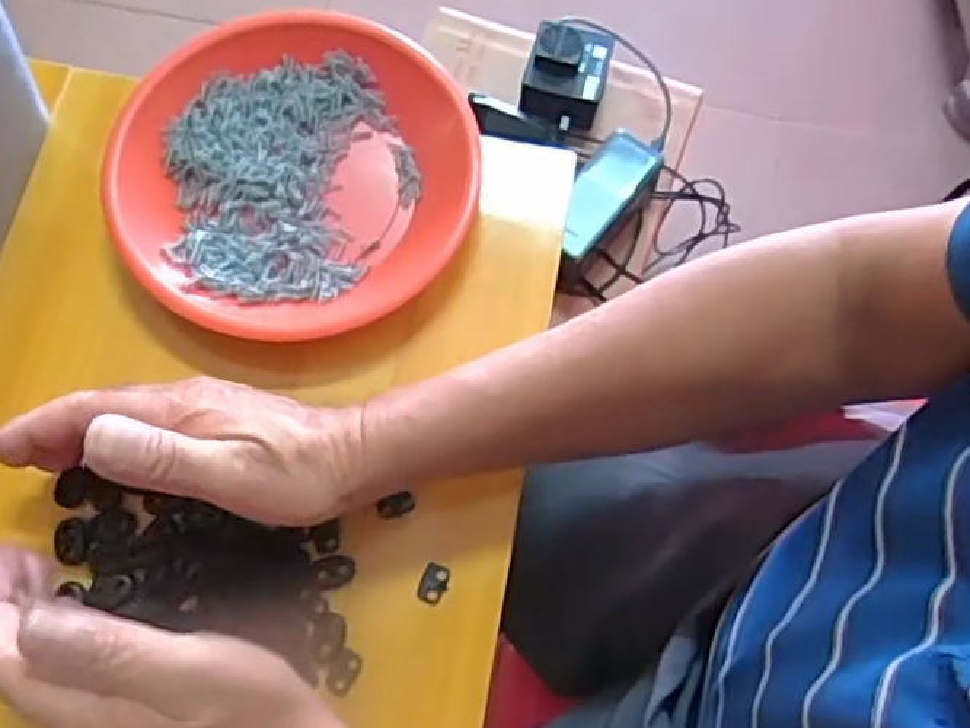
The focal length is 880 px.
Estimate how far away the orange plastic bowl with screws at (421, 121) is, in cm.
48.0
